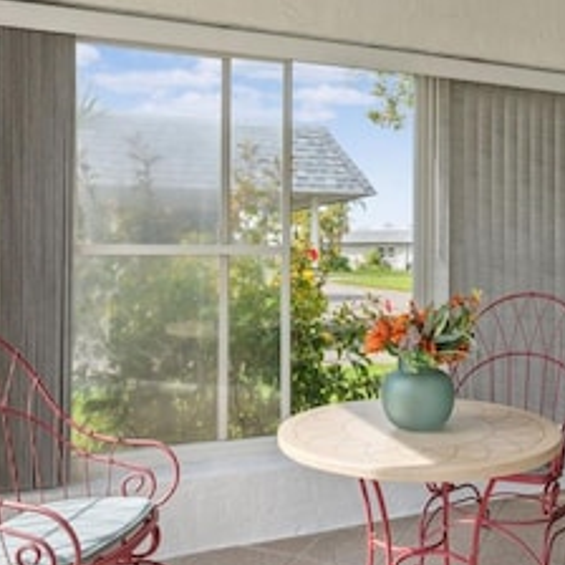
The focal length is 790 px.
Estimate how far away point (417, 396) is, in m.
2.256
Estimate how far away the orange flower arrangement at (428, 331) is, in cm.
228.3
